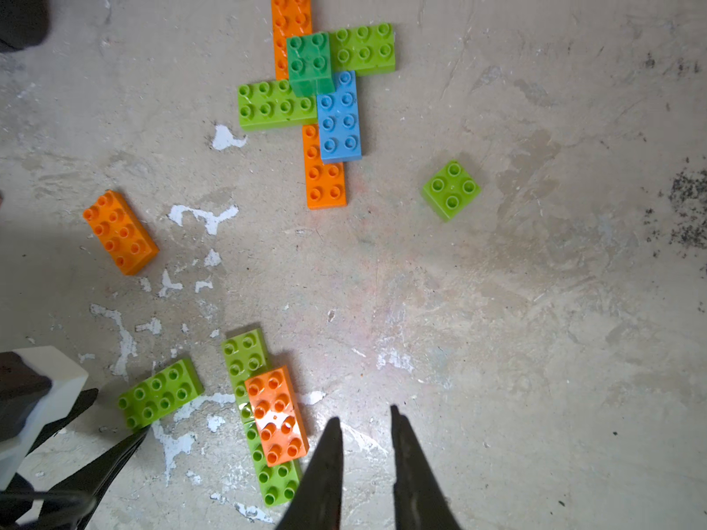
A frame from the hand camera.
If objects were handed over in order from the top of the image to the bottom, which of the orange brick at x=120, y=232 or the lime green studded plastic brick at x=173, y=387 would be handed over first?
the orange brick

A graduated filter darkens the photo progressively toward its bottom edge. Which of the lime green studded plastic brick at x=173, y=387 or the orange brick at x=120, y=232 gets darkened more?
the lime green studded plastic brick

